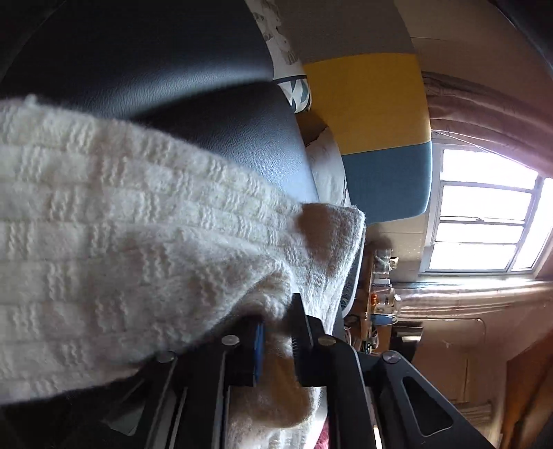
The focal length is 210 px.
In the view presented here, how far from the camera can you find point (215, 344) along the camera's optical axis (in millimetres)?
76

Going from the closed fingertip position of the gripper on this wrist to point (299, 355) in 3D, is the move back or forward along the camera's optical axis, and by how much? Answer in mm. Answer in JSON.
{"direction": "back", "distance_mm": 53}

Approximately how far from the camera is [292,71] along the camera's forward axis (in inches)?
17.39

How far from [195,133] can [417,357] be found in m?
3.36

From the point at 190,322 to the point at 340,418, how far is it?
6.8cm

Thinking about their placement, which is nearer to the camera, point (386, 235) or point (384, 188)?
point (384, 188)

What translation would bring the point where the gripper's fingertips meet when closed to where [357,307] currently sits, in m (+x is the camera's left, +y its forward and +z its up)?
(-0.480, 1.021, -0.349)

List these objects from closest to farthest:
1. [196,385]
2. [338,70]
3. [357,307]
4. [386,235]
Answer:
[196,385]
[338,70]
[357,307]
[386,235]

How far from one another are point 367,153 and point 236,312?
0.84 meters

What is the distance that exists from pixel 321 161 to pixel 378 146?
0.940 ft

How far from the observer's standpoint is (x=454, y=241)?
1.21 metres

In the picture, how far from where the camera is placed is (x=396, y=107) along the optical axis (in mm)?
580

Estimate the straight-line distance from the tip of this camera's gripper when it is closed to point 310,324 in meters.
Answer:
0.04

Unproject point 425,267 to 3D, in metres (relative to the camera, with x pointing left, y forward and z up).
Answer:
(-1.252, 1.460, -0.211)

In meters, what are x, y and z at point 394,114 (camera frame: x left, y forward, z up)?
(-0.441, 0.599, 0.479)

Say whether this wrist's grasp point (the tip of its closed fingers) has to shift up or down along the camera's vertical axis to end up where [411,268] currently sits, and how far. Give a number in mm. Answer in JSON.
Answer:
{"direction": "down", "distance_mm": 170}

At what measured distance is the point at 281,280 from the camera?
122 mm

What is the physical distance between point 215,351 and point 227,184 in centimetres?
9.7

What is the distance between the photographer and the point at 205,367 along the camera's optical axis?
6.3 centimetres

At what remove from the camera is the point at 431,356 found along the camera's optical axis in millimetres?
2062

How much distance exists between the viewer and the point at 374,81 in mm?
533

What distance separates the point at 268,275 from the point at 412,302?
69.68 inches

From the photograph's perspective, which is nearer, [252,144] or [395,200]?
[252,144]

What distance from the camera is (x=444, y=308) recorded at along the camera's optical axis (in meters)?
1.29

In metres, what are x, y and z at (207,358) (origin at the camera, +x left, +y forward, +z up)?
(0.025, 0.068, -0.043)

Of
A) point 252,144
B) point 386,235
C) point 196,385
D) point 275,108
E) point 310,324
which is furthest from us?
point 386,235

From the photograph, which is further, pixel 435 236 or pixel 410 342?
pixel 410 342
